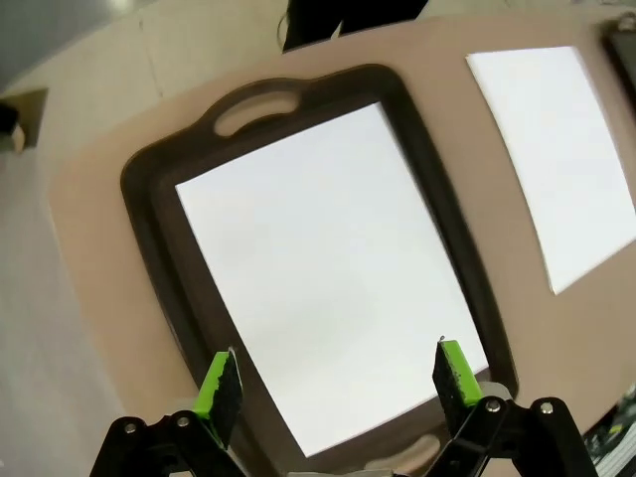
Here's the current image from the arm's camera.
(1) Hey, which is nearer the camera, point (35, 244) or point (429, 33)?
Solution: Point (429, 33) is closest.
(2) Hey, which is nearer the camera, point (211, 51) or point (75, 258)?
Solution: Point (75, 258) is closest.
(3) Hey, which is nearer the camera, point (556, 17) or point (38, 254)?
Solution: Point (556, 17) is closest.
